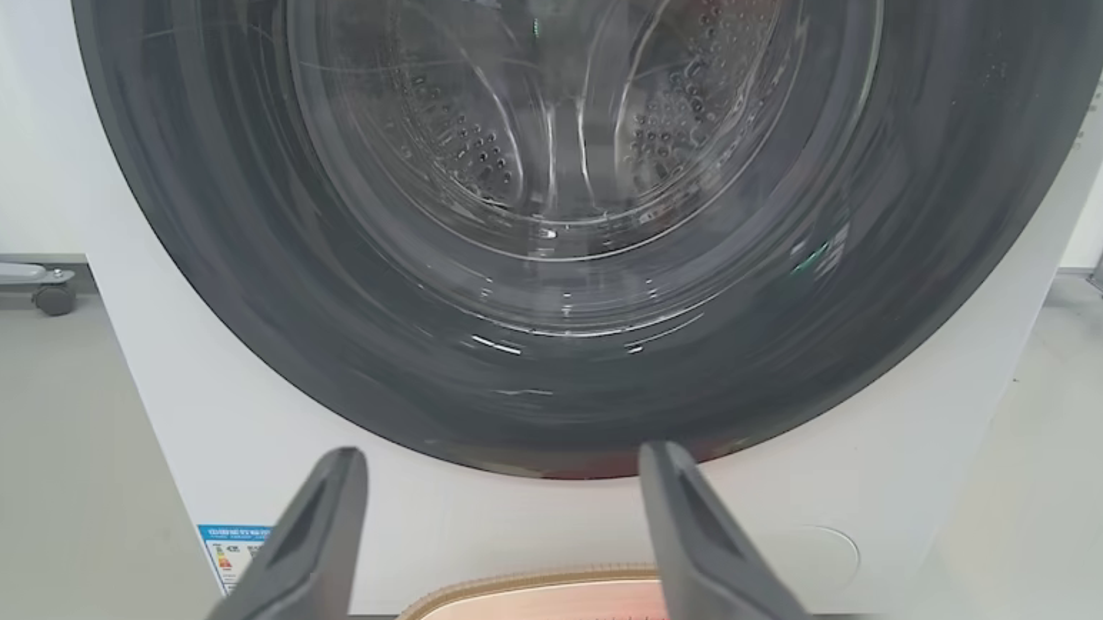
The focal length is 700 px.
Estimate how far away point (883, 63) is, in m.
0.34
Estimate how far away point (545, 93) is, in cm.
40.1
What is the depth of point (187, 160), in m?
0.37
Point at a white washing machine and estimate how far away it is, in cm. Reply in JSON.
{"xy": [616, 60], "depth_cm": 38.7}
